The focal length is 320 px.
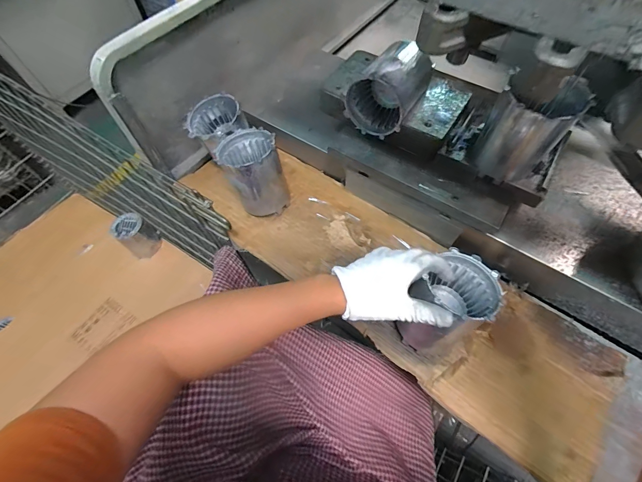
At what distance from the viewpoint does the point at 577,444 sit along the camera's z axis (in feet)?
1.266

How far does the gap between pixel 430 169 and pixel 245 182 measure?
28.6cm

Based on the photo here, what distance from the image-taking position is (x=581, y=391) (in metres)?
0.414

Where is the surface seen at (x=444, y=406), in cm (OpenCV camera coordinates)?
(16.4, 21.9, 41.8)

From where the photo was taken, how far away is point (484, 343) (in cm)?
44.9

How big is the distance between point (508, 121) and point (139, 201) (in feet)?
2.627

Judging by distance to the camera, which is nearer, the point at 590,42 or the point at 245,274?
the point at 590,42

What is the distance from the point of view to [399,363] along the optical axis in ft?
1.452

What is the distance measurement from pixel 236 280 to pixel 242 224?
109 millimetres

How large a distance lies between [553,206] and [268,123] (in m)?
0.511

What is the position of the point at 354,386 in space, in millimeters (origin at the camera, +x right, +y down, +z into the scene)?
(54, 236, 515)

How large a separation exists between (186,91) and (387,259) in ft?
1.548

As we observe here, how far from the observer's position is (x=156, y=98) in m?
0.525

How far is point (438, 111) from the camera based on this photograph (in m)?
0.482

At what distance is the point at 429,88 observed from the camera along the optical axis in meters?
0.501

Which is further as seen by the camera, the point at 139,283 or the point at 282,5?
the point at 139,283

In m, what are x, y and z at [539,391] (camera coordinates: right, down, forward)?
(0.290, 0.199, 0.419)

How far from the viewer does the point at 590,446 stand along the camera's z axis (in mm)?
384

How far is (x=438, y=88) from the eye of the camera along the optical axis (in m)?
0.501

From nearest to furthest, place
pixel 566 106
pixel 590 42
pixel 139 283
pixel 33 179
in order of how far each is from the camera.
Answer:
pixel 590 42, pixel 566 106, pixel 139 283, pixel 33 179

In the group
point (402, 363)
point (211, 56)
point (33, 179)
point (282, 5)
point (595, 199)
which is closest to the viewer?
point (402, 363)

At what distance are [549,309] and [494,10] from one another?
43.0cm

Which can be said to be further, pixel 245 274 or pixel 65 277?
pixel 65 277
